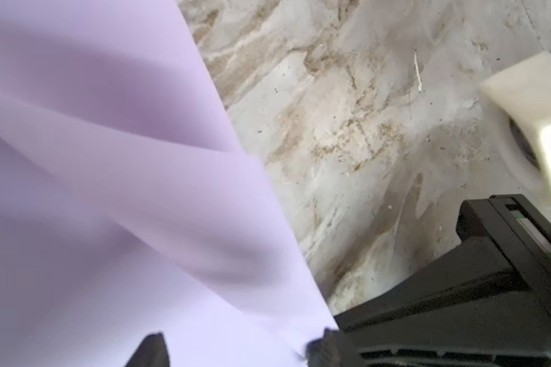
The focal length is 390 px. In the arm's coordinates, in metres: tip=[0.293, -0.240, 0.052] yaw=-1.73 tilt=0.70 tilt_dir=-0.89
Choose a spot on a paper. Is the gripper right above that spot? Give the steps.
Paper: at (142, 252)
Going straight down, the gripper lands at: (190, 311)
Offset right in the image ≈ -0.016 m
Offset up in the image ≈ 0.019 m
Image right, in the arm's axes = (cos(yaw), sin(yaw)) = (cos(-1.73), sin(-1.73)) = (-0.159, -0.987)
Image up, in the arm's axes = (-sin(yaw), cos(yaw)) = (0.987, -0.159)
Move = offset right × image right + offset up × image up = -0.016 × (-0.159, -0.987) + 0.019 × (0.987, -0.159) = (0.021, 0.013) m
Goal = tip + move = (0.293, -0.240) + (0.021, 0.013) = (0.314, -0.227) m
Length of the move = √(0.021² + 0.013²) = 0.025 m
Lined up (within 0.02 m)? 0.025 ≥ 0.02, so no
